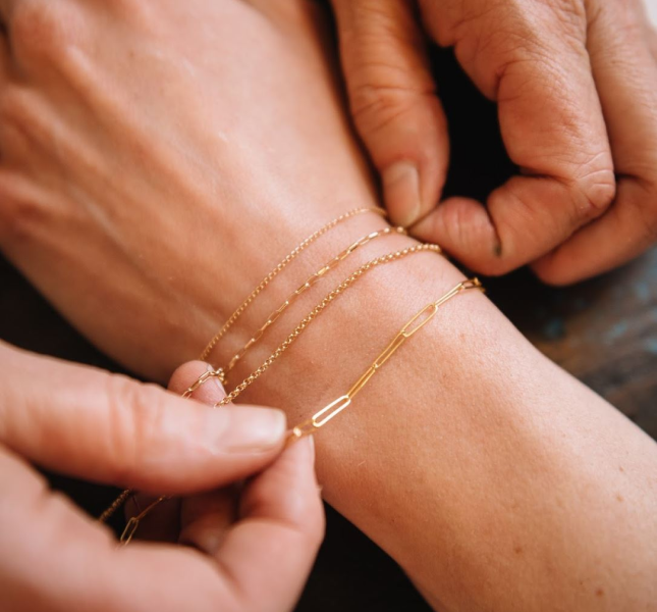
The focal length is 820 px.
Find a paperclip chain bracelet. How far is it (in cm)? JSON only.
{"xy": [352, 392], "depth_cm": 15.3}
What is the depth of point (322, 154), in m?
0.173
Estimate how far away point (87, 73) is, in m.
0.175
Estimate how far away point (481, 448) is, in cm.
14.8
